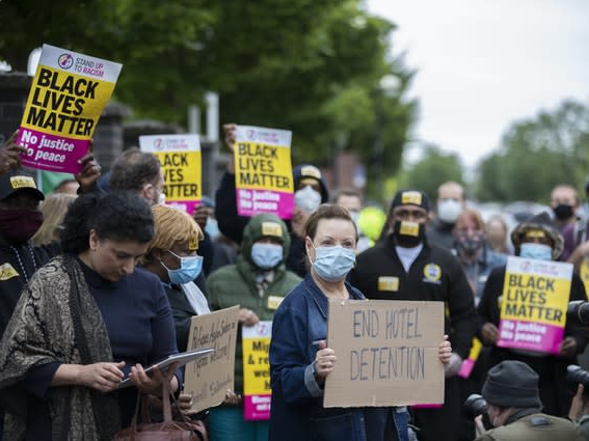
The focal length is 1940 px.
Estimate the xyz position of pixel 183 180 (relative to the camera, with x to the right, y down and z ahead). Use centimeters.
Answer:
(-90, -33, 1570)

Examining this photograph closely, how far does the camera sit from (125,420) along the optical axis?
877cm

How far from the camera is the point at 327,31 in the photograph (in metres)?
40.3

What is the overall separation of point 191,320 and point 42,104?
2231 mm

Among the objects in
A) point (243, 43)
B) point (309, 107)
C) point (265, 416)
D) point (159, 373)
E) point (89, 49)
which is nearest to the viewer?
point (159, 373)

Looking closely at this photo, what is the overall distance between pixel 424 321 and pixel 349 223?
0.71 metres

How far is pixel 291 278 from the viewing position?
46.2 ft

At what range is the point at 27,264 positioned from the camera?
10.6m

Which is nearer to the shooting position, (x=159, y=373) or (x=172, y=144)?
(x=159, y=373)

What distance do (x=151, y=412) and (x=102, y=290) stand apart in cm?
133

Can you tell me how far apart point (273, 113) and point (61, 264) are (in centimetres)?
3434

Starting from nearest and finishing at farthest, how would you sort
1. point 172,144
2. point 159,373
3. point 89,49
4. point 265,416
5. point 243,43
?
point 159,373 → point 265,416 → point 172,144 → point 89,49 → point 243,43

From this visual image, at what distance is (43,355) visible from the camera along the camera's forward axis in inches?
320

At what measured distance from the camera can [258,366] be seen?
13.6 m

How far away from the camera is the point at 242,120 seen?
140 ft

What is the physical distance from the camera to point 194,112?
125ft

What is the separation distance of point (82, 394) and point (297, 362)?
1.56m

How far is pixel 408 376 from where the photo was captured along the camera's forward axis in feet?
31.8

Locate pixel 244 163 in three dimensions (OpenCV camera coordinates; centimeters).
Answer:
(-42, -48, 1620)

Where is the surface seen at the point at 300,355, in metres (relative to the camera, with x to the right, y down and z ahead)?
(0.03, 0.67, 9.58)

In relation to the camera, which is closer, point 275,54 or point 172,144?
point 172,144

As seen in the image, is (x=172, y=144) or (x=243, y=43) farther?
(x=243, y=43)

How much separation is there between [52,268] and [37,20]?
886cm
